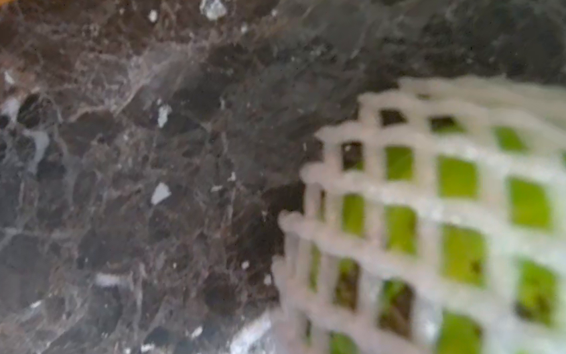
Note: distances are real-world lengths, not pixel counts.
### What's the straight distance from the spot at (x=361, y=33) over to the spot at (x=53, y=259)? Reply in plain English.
The segment joining the spot at (x=361, y=33) and the spot at (x=53, y=259) has a length of 0.104 m.

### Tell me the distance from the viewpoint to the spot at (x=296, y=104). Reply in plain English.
The image puts the spot at (x=296, y=104) at a depth of 0.121 m.

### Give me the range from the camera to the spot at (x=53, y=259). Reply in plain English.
The distance between the lens and the spot at (x=53, y=259) is 0.127 m.

